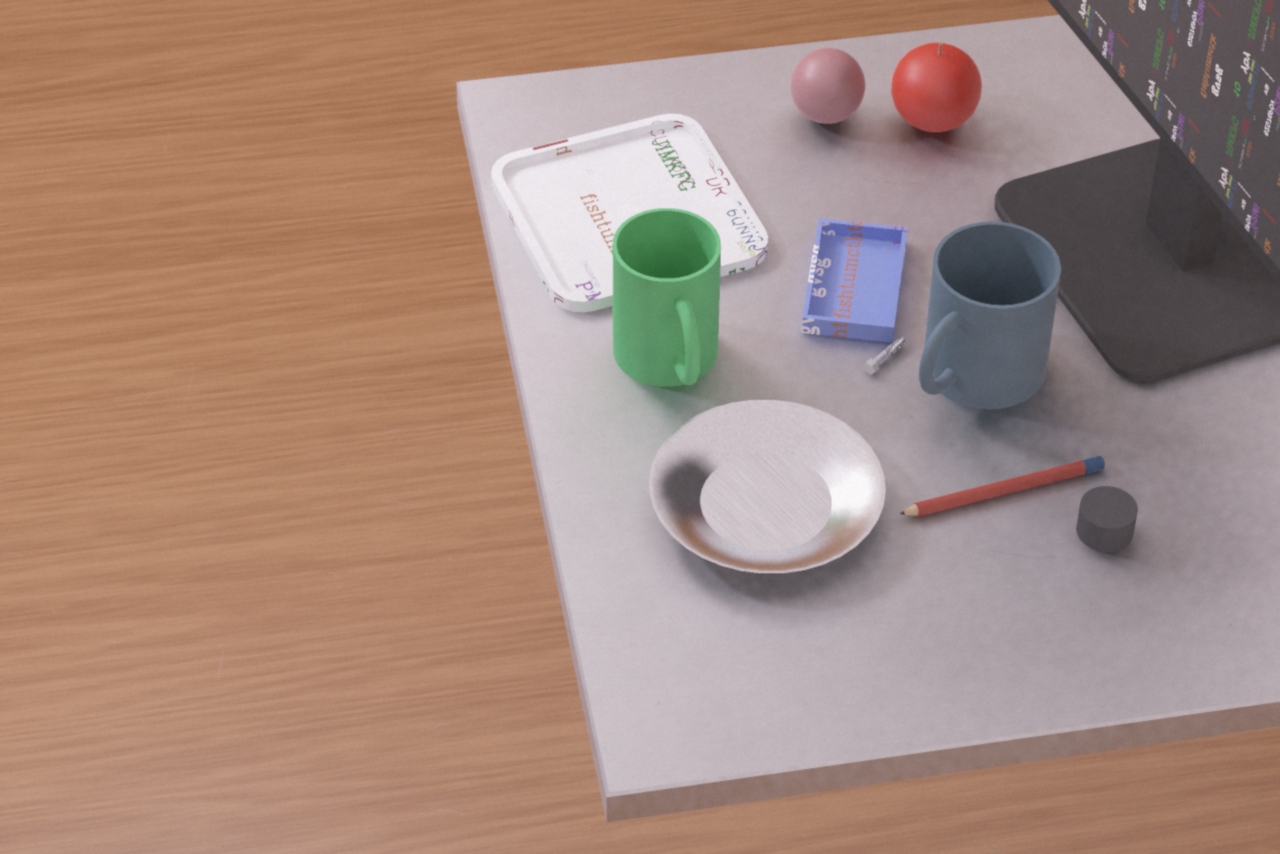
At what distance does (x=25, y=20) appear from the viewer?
3507 millimetres

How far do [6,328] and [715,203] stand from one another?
1211mm

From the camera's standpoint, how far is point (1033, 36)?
2.321m

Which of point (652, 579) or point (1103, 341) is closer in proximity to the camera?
point (652, 579)

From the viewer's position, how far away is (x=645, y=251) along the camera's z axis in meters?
2.053

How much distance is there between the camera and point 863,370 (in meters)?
2.064

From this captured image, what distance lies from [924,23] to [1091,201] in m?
1.371

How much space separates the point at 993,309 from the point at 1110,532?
0.551 feet

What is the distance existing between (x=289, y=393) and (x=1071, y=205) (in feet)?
3.753

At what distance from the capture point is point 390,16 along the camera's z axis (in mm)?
3514

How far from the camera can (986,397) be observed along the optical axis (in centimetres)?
203.0

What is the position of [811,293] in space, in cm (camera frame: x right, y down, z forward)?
(12.2, -9.5, 210.3)

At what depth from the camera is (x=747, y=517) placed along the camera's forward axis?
196.2cm

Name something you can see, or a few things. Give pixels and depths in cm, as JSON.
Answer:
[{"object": "tray", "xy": [610, 186], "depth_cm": 219.2}, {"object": "cap", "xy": [1106, 519], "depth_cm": 193.6}]

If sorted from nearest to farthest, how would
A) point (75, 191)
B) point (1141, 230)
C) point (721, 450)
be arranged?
point (721, 450)
point (1141, 230)
point (75, 191)

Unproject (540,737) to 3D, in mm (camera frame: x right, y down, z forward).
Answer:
(-93, 290, 2767)

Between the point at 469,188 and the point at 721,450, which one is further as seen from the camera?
the point at 469,188

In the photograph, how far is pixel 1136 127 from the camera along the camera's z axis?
224.5cm
